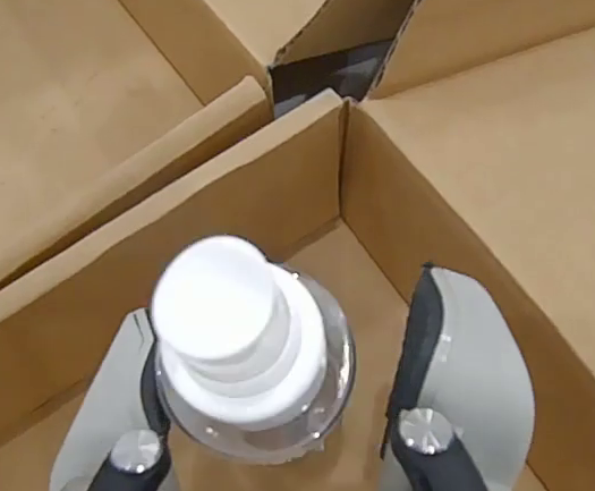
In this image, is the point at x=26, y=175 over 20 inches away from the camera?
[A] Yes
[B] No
B

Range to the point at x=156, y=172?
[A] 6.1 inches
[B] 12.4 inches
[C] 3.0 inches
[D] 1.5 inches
A

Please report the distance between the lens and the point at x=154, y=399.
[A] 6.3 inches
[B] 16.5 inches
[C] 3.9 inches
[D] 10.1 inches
C

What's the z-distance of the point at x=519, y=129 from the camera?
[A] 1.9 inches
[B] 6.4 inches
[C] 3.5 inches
B

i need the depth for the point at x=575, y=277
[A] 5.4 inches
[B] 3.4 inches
A

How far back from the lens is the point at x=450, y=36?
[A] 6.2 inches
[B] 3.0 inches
A

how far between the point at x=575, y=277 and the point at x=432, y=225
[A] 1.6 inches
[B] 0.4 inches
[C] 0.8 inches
A

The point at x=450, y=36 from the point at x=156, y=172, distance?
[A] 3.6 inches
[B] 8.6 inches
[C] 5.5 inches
A

